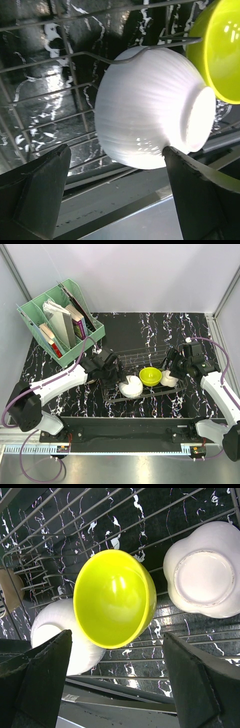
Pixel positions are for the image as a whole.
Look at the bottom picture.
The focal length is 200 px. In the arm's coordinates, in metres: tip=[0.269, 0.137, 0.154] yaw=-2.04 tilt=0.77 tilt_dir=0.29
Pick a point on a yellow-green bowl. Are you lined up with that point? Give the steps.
Yellow-green bowl: pixel (113, 597)
Where the gripper would land if lowered vertically: (147, 613)
Offset right in the picture ≈ -0.067 m
Offset up in the picture ≈ -0.003 m
Picture right, in the arm's axes = (cos(yaw), sin(yaw)) = (cos(-2.04), sin(-2.04)) = (-0.452, -0.892)
Picture up, in the arm's axes = (-sin(yaw), cos(yaw)) = (0.892, -0.452)
Move = offset right * picture right + offset up * picture up = -0.067 * (-0.452, -0.892) + (-0.003) * (0.892, -0.452) = (0.028, 0.061) m
New position = tip + move = (0.269, 0.137) + (0.028, 0.061) = (0.297, 0.198) m
Length of the move = sqrt(0.028^2 + 0.061^2) = 0.067 m
Lined up (within 0.02 m)? 0.067 >= 0.02, so no
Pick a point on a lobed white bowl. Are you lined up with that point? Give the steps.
Lobed white bowl: pixel (211, 570)
Where the gripper would land if lowered vertically: (147, 613)
Offset right in the picture ≈ 0.049 m
Offset up in the picture ≈ 0.043 m
Picture right, in the arm's axes = (cos(yaw), sin(yaw)) = (cos(-2.04), sin(-2.04)) = (-0.452, -0.892)
Picture up, in the arm's axes = (-sin(yaw), cos(yaw)) = (0.892, -0.452)
Move = offset right * picture right + offset up * picture up = 0.049 * (-0.452, -0.892) + 0.043 * (0.892, -0.452) = (0.016, -0.063) m
New position = tip + move = (0.269, 0.137) + (0.016, -0.063) = (0.285, 0.074) m
Length of the move = sqrt(0.016^2 + (-0.063)^2) = 0.065 m
Lined up (within 0.02 m)? 0.065 >= 0.02, so no
